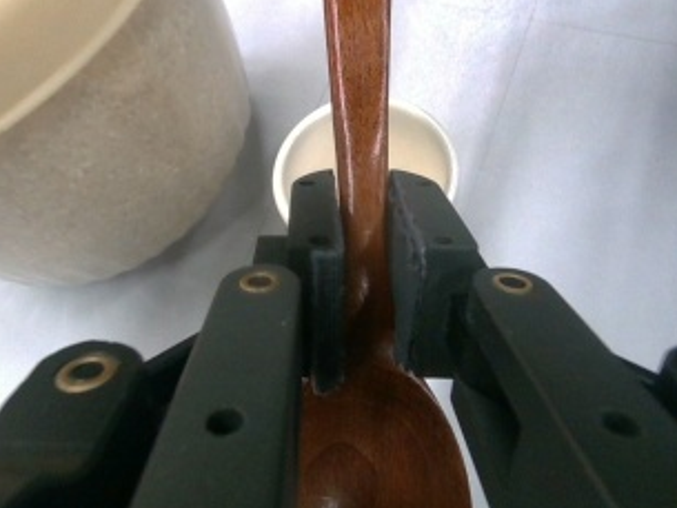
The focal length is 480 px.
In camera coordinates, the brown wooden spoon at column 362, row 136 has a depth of 0.090 m.
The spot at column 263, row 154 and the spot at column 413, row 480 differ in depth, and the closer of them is the spot at column 413, row 480.
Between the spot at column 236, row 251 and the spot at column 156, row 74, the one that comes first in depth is the spot at column 156, row 74.
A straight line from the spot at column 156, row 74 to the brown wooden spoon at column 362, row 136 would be 0.098 m long.
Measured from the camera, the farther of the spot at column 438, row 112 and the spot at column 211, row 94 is the spot at column 438, row 112.
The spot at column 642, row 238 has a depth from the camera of 0.213 m.
